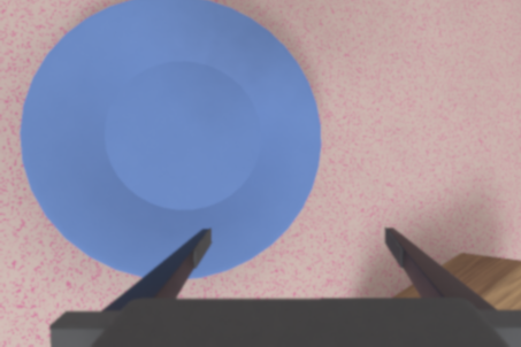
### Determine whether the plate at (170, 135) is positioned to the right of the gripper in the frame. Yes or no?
No.

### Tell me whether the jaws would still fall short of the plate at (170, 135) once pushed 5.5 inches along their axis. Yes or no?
No.

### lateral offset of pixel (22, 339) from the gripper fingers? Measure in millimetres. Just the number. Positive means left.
128

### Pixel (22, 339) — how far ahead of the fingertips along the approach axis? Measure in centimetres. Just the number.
2.2

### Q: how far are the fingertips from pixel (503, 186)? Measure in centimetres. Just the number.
23.2

